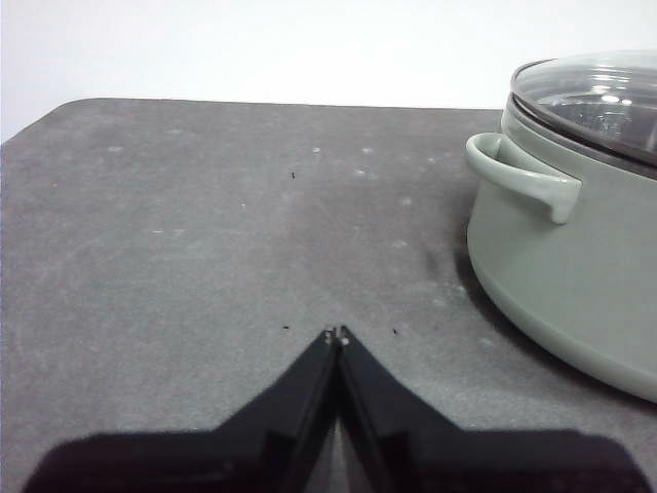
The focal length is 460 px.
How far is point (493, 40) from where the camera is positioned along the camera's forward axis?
73.0cm

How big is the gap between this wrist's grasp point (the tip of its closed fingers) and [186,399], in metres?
0.168

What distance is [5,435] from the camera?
0.235m

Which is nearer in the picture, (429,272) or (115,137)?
(429,272)

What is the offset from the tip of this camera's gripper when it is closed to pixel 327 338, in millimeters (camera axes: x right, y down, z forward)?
(-3, -6, -3)

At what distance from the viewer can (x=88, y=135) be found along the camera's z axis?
59.4 cm

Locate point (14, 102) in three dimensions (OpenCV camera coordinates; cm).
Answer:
(-48.8, -22.0, 70.9)

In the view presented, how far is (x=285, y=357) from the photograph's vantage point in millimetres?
286

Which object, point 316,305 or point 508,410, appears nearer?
point 508,410

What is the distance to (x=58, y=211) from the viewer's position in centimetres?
42.4

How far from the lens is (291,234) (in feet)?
1.336

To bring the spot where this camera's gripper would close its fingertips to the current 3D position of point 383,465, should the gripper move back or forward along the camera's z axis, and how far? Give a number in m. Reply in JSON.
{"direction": "back", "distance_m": 0.053}

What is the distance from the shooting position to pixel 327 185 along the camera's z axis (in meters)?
0.493

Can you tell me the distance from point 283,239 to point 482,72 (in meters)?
0.532

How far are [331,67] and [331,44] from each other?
0.033 m

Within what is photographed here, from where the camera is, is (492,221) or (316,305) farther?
(316,305)

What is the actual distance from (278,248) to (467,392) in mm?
191

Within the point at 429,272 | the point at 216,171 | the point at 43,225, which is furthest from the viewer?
the point at 216,171

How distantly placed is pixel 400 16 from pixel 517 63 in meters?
0.206

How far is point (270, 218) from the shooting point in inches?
16.95

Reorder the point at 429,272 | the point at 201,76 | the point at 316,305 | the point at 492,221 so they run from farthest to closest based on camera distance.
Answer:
the point at 201,76 → the point at 429,272 → the point at 316,305 → the point at 492,221

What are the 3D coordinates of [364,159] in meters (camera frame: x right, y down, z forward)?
(0.034, -0.104, 0.556)

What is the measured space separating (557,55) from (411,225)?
513 mm

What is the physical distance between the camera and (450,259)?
0.383 m

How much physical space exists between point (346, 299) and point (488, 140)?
143 millimetres

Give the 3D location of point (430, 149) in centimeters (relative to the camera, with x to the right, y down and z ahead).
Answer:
(11.9, -12.3, 58.8)

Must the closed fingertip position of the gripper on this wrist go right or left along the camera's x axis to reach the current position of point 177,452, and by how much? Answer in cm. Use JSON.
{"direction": "left", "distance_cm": 1.9}
